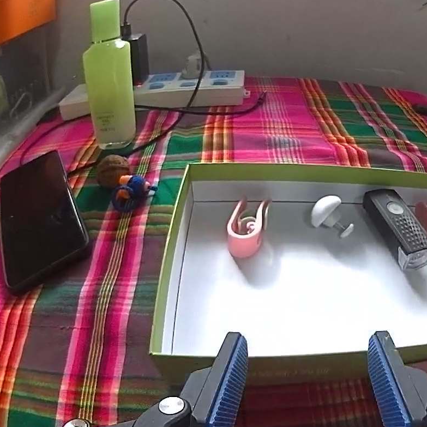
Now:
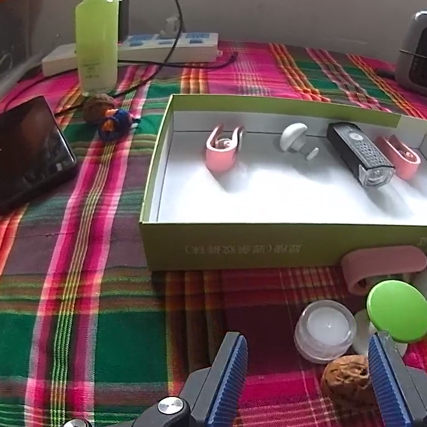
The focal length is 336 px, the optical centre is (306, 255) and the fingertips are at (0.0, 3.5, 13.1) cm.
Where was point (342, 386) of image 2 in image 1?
out of view
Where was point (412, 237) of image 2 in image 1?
out of view
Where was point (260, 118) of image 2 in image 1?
[288, 186]
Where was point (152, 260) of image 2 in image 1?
[168, 377]
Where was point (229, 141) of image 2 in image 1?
[253, 223]
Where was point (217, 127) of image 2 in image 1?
[240, 203]
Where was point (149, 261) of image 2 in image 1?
[165, 377]
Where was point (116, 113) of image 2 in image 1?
[131, 180]
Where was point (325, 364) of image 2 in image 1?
out of view
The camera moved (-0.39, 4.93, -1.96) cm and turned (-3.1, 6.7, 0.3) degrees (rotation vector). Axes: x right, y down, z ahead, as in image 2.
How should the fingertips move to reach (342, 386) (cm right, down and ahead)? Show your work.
In image 1: out of view, so can't triangulate
Estimated depth ≈ 12.7 cm
Right of the camera ≈ 1.4 cm
Down from the camera ≈ 5.3 cm
From the fingertips = (right, down, depth) − fingertips = (1.4, 5.3, 12.7) − (0.0, 3.5, 13.1) = (1.4, 1.8, -0.4) cm
Between the fingers? maybe
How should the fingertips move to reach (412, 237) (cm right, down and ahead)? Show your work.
In image 1: out of view, so can't triangulate
Estimated depth ≈ 18.5 cm
Right of the camera ≈ 6.0 cm
Down from the camera ≈ -1.0 cm
From the fingertips = (right, down, depth) − fingertips = (6.0, -1.0, 18.5) − (0.0, 3.5, 13.1) = (6.0, -4.5, 5.4) cm
Between the fingers? no
